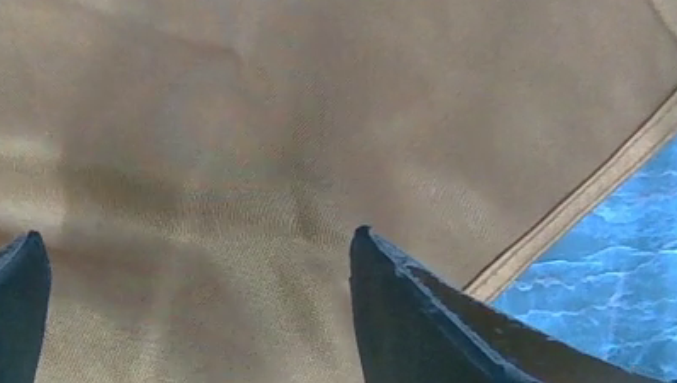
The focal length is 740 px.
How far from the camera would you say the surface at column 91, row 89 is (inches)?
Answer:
6.2
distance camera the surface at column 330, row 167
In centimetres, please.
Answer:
18.0
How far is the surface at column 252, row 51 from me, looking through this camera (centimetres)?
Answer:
16.9
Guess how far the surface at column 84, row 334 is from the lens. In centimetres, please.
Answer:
16.6
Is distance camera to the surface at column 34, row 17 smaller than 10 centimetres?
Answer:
No.
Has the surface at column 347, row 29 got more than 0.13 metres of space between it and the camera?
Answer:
Yes.
